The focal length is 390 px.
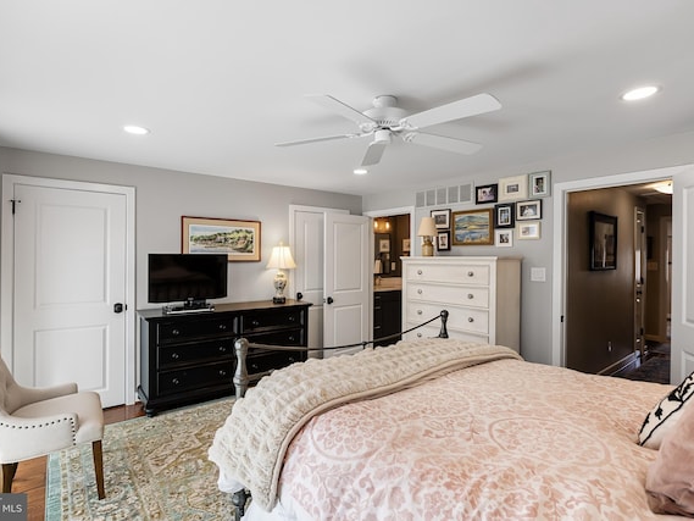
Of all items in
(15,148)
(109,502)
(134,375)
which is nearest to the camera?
(109,502)

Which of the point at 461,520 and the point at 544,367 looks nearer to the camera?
the point at 461,520

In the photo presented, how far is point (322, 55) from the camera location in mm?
1727

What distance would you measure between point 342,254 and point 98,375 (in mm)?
2953

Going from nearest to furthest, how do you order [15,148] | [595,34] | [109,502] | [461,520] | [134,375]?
[461,520]
[595,34]
[109,502]
[15,148]
[134,375]

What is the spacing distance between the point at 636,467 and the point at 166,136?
10.3ft

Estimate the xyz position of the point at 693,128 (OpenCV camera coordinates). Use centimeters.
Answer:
(240, -91, 277)

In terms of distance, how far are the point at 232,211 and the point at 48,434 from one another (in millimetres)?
2776

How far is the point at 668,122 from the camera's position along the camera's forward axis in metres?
2.64

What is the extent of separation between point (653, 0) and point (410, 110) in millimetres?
1172

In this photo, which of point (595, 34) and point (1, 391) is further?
point (1, 391)

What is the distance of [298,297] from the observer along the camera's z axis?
4851mm

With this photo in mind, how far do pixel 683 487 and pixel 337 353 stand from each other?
414 centimetres

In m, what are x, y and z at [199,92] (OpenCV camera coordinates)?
(-0.82, -0.93, 2.11)

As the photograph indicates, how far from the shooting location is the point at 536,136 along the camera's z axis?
9.50 ft

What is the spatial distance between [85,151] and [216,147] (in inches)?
47.5

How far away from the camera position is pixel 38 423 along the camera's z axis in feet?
6.67

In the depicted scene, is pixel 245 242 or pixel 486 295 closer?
pixel 486 295

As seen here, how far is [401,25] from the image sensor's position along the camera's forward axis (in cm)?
151

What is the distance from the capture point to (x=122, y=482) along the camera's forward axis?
2.37 m

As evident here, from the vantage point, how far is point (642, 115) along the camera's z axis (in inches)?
98.9

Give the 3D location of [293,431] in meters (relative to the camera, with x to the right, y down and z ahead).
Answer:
(-0.20, 0.64, 1.44)

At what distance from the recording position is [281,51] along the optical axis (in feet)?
5.57
